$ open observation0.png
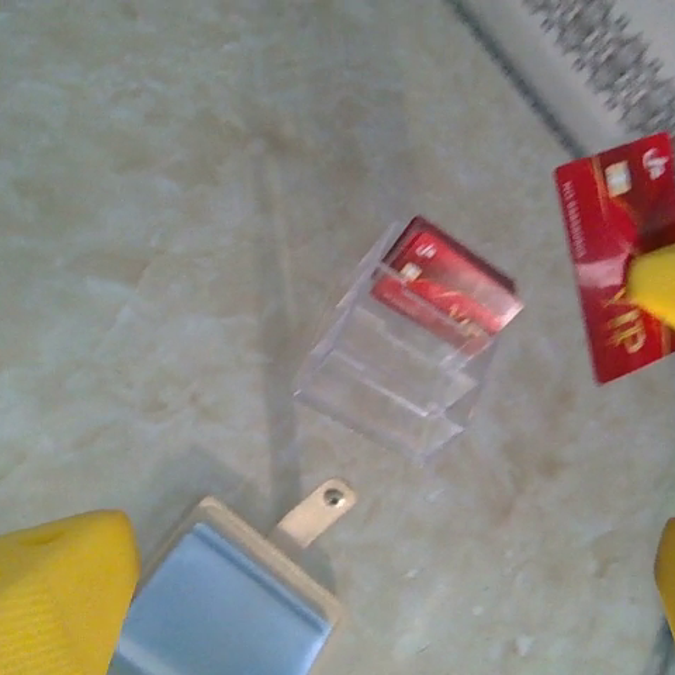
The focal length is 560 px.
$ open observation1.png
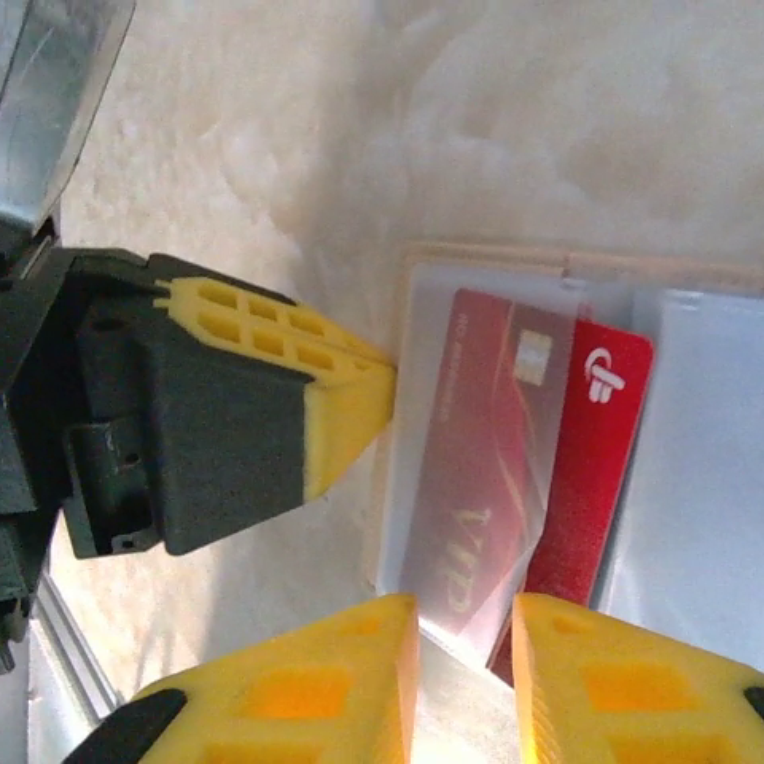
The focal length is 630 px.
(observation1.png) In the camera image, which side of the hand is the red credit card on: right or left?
Right
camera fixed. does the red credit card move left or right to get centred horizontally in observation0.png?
Left
